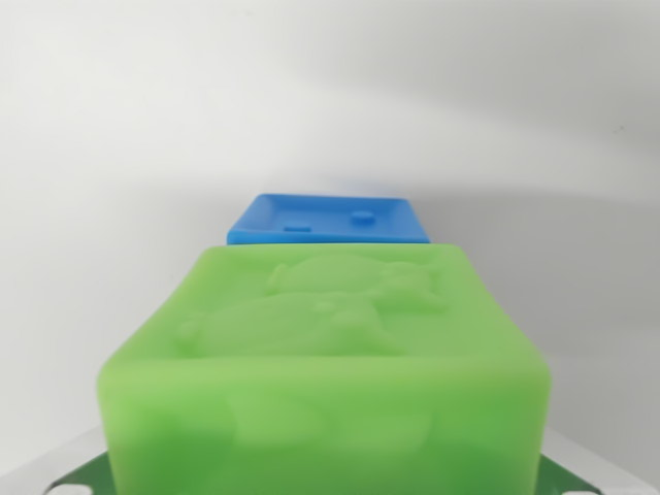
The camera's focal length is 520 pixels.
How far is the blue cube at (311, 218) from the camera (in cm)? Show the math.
True size: about 5.6 cm
Endpoints: (239, 219), (415, 218)
Apparent size = sqrt((415 - 239)^2 + (219 - 218)^2) = 176 px
Depth = focal length * true size / apparent size = 520 * 5.6 / 176 = 16.5 cm
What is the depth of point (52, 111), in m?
0.180
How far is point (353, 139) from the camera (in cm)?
18.1
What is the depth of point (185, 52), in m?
0.174
